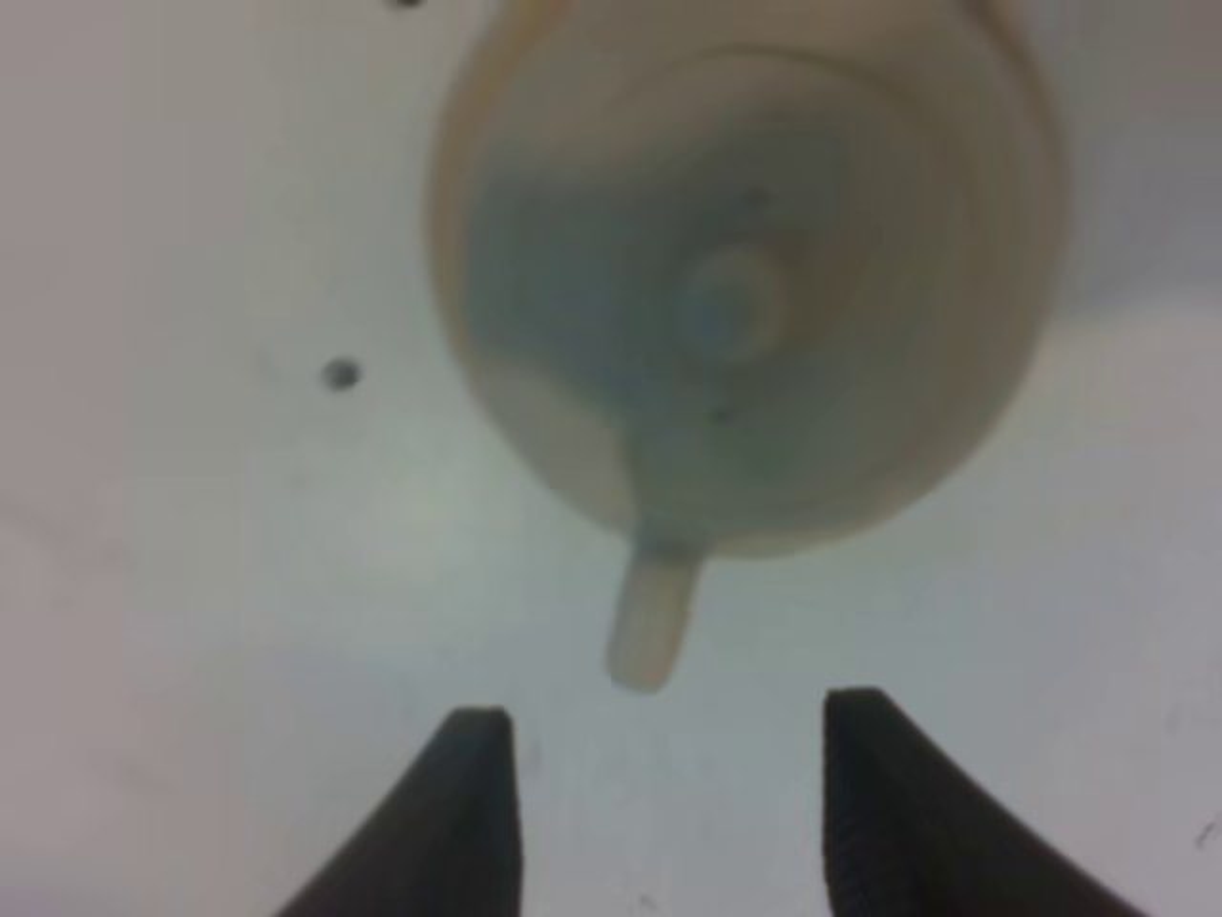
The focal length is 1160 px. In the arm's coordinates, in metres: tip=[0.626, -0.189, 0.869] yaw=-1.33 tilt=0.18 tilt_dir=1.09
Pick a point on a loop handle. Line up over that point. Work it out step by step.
Loop handle: pixel (650, 614)
Where the gripper would land: (686, 468)
Error right in the image ≈ -0.007 m
Error up in the image ≈ -0.032 m
Image right, in the arm's axes = (cos(yaw), sin(yaw)) = (cos(-1.33), sin(-1.33)) = (0.238, -0.971)
Image up, in the arm's axes = (-sin(yaw), cos(yaw)) = (0.971, 0.238)
Move = error right × image right + error up × image up = -0.007 × (0.238, -0.971) + (-0.032) × (0.971, 0.238) = (-0.033, -0.001) m
New position = tip + move = (0.626, -0.189) + (-0.033, -0.001) = (0.593, -0.190) m
Distance to move = √((-0.033)² + (-0.001)²) = 0.033 m
Lined up before the move (within 0.02 m)? 0.033 ≥ 0.02, so no
